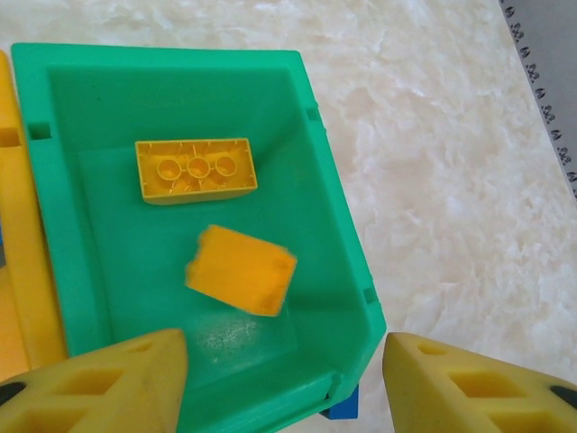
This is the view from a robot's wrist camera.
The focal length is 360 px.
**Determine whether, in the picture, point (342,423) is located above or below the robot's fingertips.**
Below

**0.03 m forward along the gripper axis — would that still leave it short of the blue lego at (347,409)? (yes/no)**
Yes

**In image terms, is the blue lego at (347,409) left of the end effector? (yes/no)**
No

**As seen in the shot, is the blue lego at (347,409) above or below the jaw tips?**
Below

